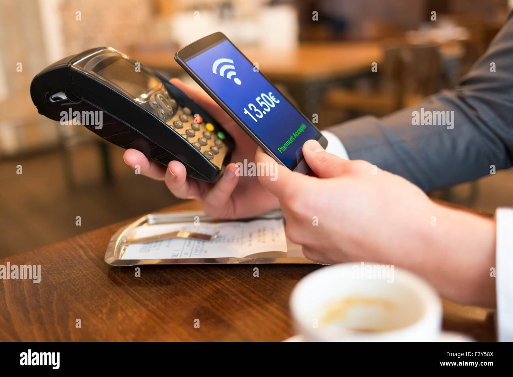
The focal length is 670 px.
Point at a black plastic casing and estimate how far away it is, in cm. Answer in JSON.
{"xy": [126, 115], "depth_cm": 52.0}
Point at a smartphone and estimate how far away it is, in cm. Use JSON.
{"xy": [249, 99], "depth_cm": 53.9}
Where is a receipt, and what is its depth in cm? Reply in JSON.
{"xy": [216, 247], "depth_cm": 53.5}
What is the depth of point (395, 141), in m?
0.625
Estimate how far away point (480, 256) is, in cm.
42.7
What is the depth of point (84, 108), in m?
0.518
